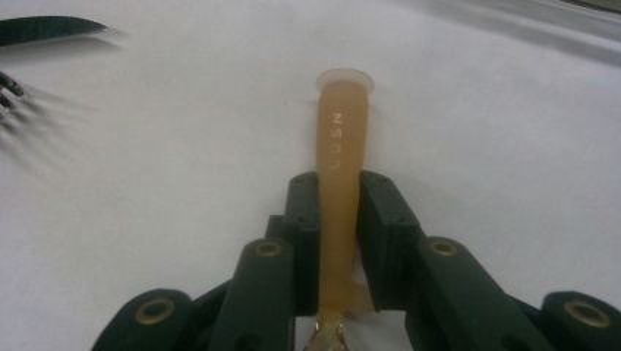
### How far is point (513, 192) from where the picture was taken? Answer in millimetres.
about 111 millimetres

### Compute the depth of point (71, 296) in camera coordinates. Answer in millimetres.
about 109 millimetres

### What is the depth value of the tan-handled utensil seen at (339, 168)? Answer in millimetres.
about 86 millimetres

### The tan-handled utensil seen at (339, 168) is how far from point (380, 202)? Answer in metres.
about 0.016 metres

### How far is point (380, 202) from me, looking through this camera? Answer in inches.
about 3.0 inches

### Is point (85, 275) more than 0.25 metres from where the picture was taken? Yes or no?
no

